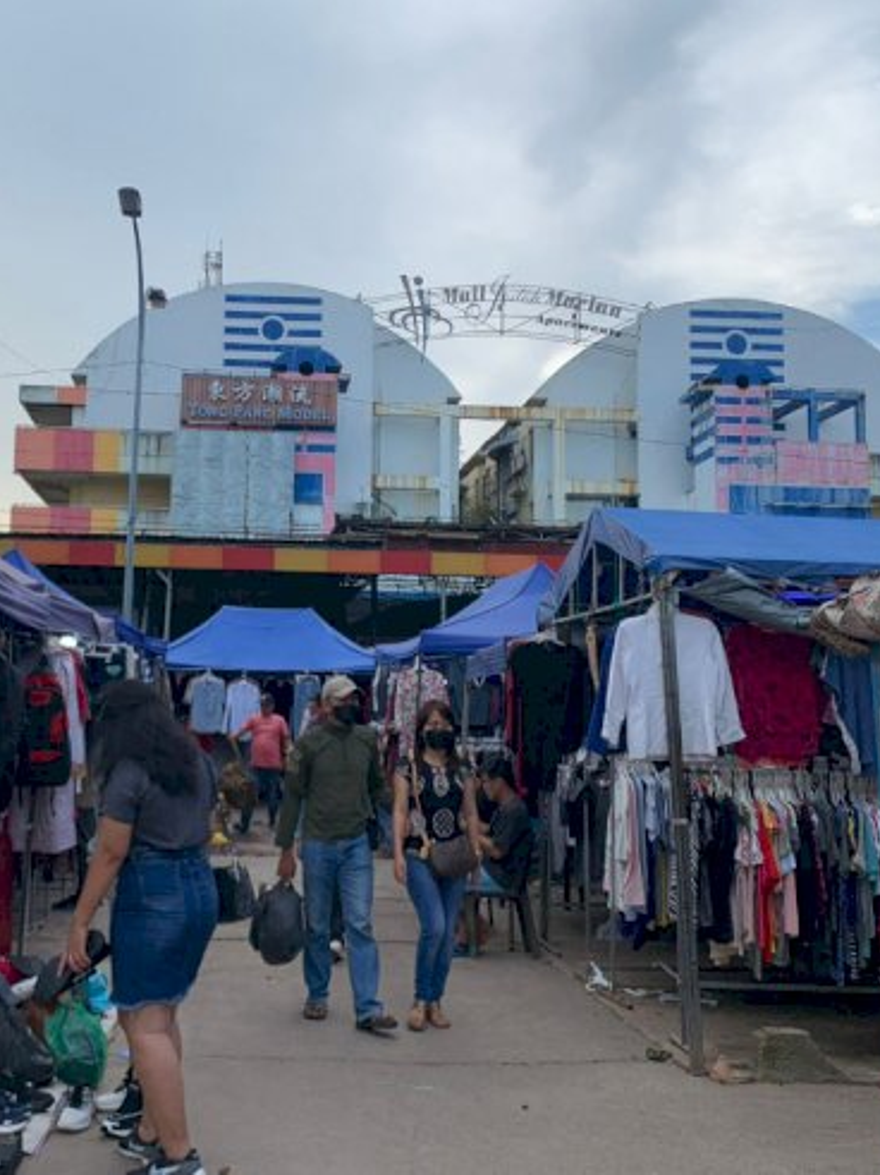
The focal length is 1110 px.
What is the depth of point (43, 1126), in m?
4.656
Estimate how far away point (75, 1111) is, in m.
4.844
